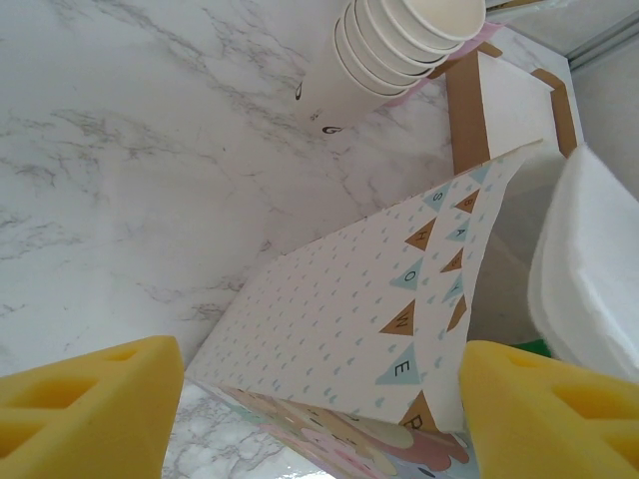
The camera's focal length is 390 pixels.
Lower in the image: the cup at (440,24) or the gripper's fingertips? In the image, the gripper's fingertips appear lower than the cup at (440,24).
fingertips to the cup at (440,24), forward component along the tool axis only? The forward distance from the fingertips along the gripper's pointing direction to the cup at (440,24) is 0.233 m.
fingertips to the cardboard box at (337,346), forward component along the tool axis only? The forward distance from the fingertips along the gripper's pointing direction to the cardboard box at (337,346) is 0.038 m.
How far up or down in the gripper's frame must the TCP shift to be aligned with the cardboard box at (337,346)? The TCP, moving up or down in the gripper frame to center on the cardboard box at (337,346), needs to go 0.033 m down.
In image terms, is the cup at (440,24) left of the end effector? No.
